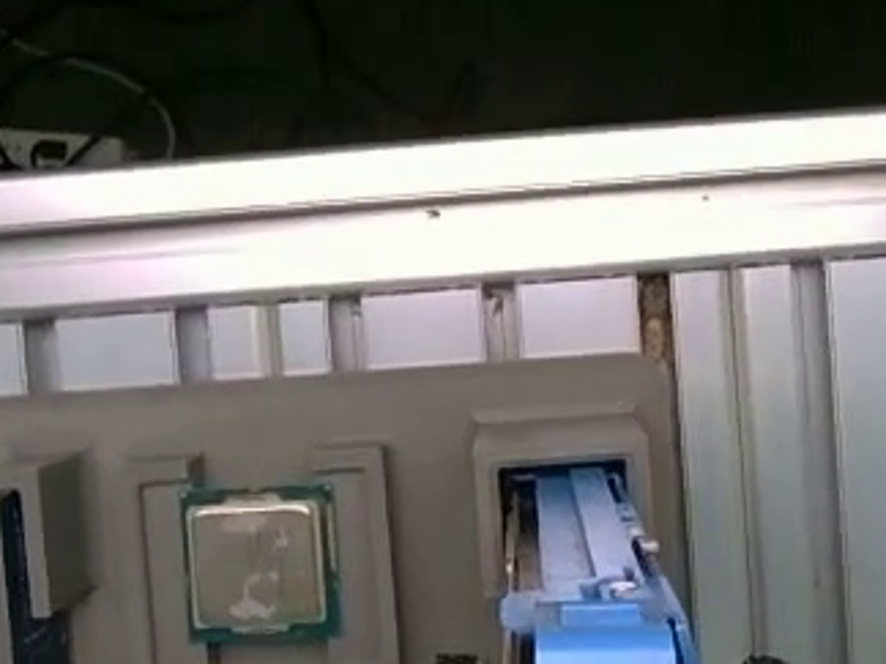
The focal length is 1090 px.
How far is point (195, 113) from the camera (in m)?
1.10
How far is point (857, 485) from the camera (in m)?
0.28
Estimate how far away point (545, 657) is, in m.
0.13
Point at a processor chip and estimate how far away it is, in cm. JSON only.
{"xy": [261, 550], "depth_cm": 25.9}
